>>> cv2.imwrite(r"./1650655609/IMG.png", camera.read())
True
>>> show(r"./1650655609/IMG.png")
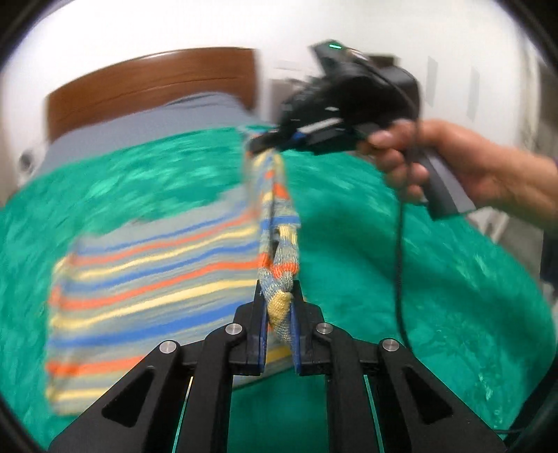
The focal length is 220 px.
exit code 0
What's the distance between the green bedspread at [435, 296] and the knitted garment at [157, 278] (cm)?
Somewhere around 29.1 cm.
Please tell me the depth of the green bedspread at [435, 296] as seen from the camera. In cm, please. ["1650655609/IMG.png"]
About 17.7 cm from the camera.
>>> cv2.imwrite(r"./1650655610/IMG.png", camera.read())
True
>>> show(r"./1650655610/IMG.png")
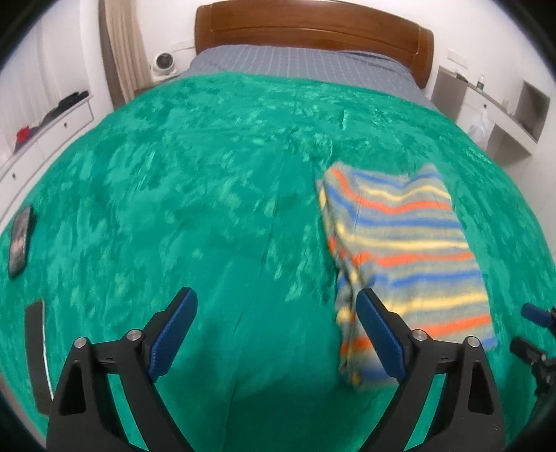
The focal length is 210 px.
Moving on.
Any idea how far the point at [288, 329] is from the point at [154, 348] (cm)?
Straight line: 10.1 cm.
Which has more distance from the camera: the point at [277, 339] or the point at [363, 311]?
The more distant is the point at [277, 339].
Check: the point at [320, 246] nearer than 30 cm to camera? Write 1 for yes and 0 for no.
1
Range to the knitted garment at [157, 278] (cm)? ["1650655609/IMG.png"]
18.3 cm.
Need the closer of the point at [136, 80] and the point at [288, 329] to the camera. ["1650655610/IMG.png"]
Looks like the point at [288, 329].
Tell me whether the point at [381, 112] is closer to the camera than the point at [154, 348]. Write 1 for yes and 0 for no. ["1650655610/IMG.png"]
0
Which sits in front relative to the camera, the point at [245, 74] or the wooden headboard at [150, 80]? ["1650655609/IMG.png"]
I'd say the wooden headboard at [150, 80].
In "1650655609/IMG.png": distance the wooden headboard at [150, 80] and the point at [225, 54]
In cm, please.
Just about 59.8 cm.
